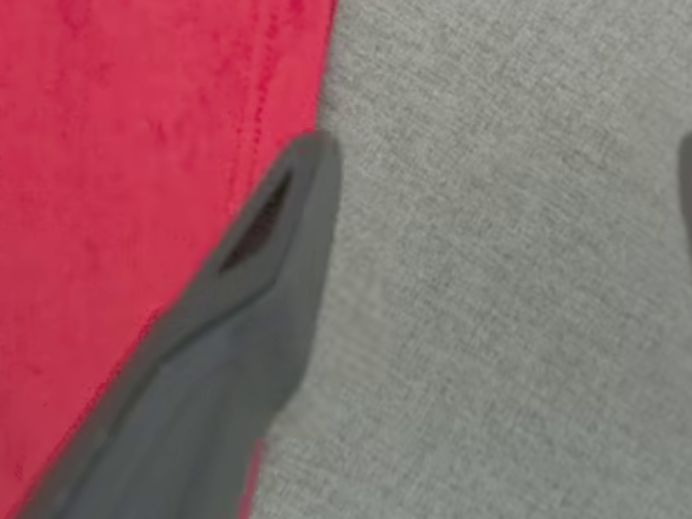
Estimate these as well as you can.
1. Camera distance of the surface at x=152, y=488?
Looking through the camera, the surface at x=152, y=488 is about 7.3 cm away.
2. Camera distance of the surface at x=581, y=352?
Looking through the camera, the surface at x=581, y=352 is about 21.9 cm away.
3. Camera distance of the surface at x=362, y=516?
Looking through the camera, the surface at x=362, y=516 is about 22.8 cm away.
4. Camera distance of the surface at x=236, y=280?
Looking through the camera, the surface at x=236, y=280 is about 8.8 cm away.
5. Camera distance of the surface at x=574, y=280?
Looking through the camera, the surface at x=574, y=280 is about 21.7 cm away.
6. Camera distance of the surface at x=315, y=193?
Looking through the camera, the surface at x=315, y=193 is about 9.9 cm away.
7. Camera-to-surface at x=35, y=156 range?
The range from the camera to the surface at x=35, y=156 is 21.2 cm.
